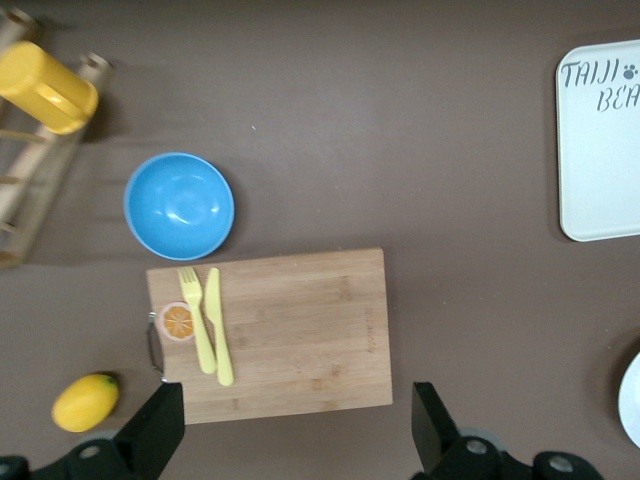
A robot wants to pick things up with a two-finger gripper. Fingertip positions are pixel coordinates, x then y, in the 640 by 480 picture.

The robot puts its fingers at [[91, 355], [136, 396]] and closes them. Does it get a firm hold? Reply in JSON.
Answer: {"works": false, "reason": "slips"}

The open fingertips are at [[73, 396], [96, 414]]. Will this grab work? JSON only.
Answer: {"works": false, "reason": "too_narrow"}

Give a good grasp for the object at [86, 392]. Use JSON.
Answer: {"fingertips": [[68, 377], [114, 417]]}

